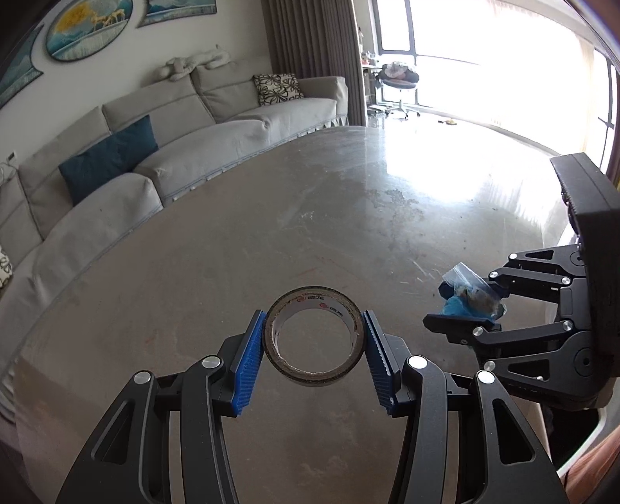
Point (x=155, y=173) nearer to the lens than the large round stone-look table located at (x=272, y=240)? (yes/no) no
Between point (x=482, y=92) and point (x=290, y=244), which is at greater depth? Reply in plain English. The more distant is point (x=482, y=92).
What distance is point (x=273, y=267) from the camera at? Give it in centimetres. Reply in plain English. 28.5 centimetres.
